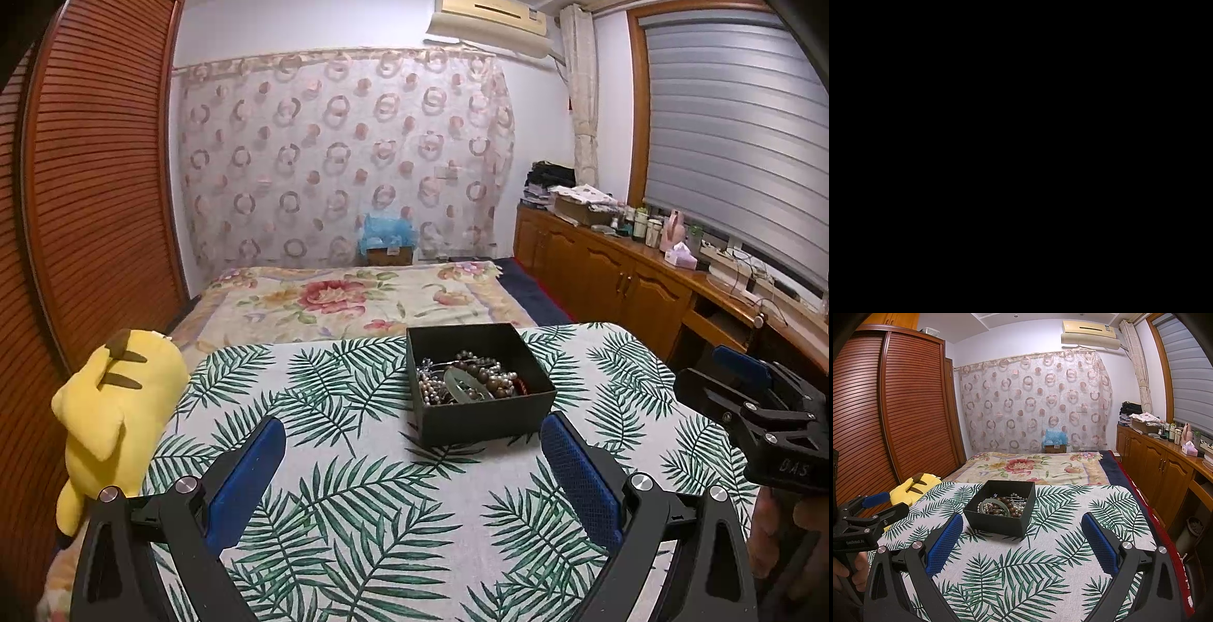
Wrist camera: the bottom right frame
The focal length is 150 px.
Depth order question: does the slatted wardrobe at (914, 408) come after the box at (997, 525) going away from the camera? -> yes
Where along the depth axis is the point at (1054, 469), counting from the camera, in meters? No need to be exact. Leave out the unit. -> 1.20
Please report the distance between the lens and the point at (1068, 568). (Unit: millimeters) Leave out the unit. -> 196
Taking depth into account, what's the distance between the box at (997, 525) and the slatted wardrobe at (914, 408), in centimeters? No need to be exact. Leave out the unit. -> 112
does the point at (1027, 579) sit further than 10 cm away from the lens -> yes
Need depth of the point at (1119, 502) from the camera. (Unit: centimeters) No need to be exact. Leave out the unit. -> 31
